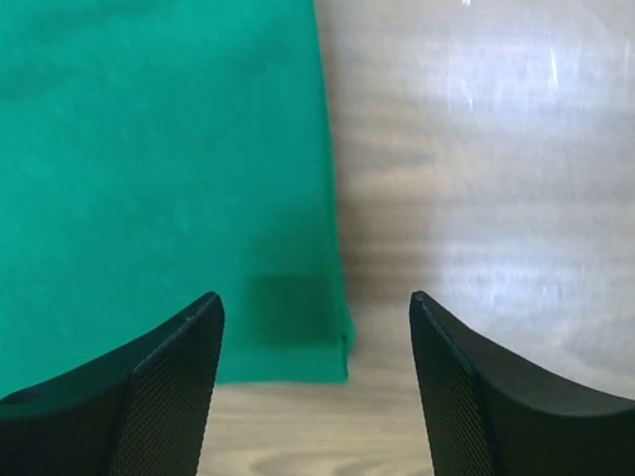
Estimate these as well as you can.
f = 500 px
**Question:** Quick one: depth of point [66, 428]?
A. 3.4 cm B. 6.3 cm
**Answer:** B

**Question:** Using depth, how far is point [571, 365] from point [408, 35]?
A. 29.9 cm B. 65.0 cm C. 141.3 cm D. 13.7 cm
**Answer:** D

**Question:** what is distance of point [571, 365] to the camera
A. 39.0 cm B. 18.7 cm
**Answer:** B

**Question:** Which one is closer to the lens, point [190, 0] or point [519, 384], in this image?
A. point [190, 0] B. point [519, 384]
**Answer:** B

